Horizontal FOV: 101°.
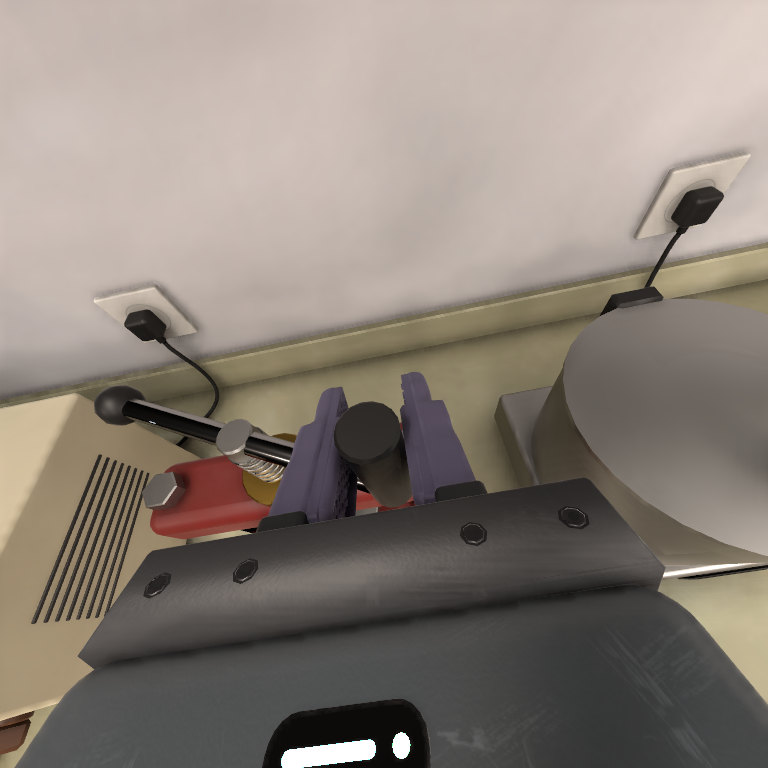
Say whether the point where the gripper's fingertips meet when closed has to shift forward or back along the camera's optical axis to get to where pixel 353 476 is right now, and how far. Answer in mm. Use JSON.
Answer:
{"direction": "back", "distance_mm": 29}

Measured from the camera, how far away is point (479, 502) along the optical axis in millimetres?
62

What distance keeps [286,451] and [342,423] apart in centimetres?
7.9

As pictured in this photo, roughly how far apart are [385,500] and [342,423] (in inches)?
2.03

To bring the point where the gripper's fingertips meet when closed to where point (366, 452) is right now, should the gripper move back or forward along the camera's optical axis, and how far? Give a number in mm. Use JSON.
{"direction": "back", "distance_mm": 58}

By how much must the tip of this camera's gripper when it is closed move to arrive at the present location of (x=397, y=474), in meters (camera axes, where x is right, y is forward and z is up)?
(0.008, -0.041, -0.022)

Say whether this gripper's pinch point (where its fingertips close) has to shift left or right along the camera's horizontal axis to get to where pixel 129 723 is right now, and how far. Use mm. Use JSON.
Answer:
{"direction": "left", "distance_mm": 31}

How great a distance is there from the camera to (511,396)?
15.32 inches

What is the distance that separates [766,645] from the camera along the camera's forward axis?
289 mm

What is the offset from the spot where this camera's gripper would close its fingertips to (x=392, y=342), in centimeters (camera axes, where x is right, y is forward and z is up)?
(1.7, 36.1, 7.8)

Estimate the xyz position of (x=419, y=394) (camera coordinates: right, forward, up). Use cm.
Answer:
(1.4, 12.5, -0.4)

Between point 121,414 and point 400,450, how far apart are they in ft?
0.663

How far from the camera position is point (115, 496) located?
330mm

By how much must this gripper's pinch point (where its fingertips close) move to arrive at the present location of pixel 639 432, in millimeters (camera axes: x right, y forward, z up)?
(178, 60, -23)

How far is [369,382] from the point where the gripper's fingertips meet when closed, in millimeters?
365

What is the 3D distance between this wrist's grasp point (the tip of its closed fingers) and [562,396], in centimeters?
18.1

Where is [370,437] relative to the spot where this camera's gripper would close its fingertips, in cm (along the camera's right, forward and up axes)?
(-0.1, -5.5, -0.6)

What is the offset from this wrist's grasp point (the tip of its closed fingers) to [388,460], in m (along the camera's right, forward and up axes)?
(0.005, -0.055, -0.014)

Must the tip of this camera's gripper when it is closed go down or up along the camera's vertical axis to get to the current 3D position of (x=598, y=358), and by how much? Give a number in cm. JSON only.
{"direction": "up", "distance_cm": 3.1}

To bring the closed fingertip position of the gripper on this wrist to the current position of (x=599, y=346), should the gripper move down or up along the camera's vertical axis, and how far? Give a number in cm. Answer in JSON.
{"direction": "up", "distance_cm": 4.1}
